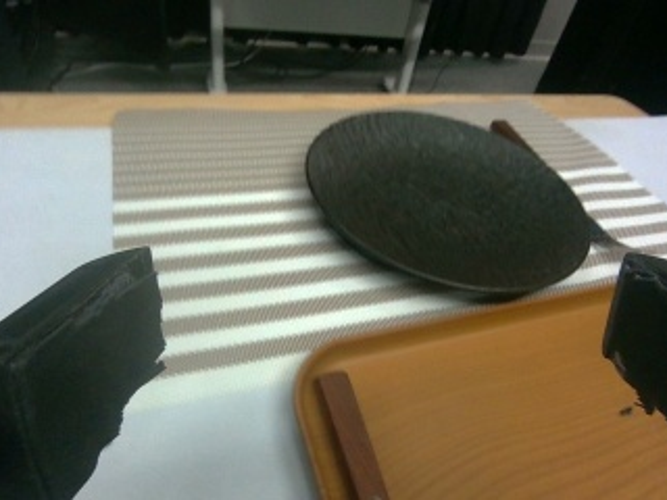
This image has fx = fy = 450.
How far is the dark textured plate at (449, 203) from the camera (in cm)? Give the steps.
Real size ≈ 20.1 cm
Edge pixels: (309, 155), (586, 247)
Apparent size = sqrt((586 - 309)^2 + (247 - 155)^2) = 292 px
Distance from the camera = focal length * real size / apparent size = 450 * 20.1 / 292 = 31.0 cm
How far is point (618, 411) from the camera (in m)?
0.239
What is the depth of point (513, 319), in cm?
26.9
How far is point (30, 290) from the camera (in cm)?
23.5
